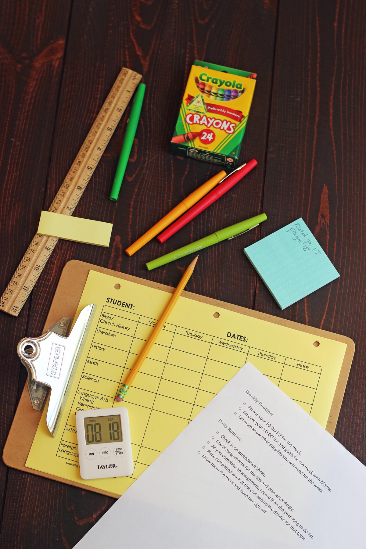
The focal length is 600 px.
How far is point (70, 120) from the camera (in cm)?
68.5
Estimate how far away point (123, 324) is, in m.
0.636
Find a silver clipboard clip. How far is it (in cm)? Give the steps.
Location: (54, 364)
Edge pixels: (50, 432), (85, 307)
Span in pixels = sqrt((85 - 50)^2 + (432 - 307)^2) = 130 px
Actual span: about 13.3 cm
Depth = focal length * actual span / span in pixels = 600 * 13.3 / 130 = 61.4 cm
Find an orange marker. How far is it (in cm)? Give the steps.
Location: (176, 212)
Edge pixels: (127, 253), (224, 172)
Span in pixels = sqrt((224 - 127)^2 + (253 - 172)^2) = 126 px
Actual span: about 13.9 cm
Depth = focal length * actual span / span in pixels = 600 * 13.9 / 126 = 66.2 cm
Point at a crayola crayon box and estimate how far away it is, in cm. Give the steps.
Location: (213, 114)
Edge pixels: (201, 159), (226, 67)
Span in pixels = sqrt((226 - 201)^2 + (159 - 67)^2) = 95 px
Actual span: about 10.6 cm
Depth = focal length * actual span / span in pixels = 600 * 10.6 / 95 = 66.9 cm
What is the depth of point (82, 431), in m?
0.608
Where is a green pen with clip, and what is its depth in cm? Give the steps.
Location: (208, 241)
Edge pixels: (147, 266), (265, 217)
Span in pixels = sqrt((265 - 147)^2 + (266 - 217)^2) = 128 px
Actual span: about 13.9 cm
Depth = focal length * actual span / span in pixels = 600 * 13.9 / 128 = 65.2 cm
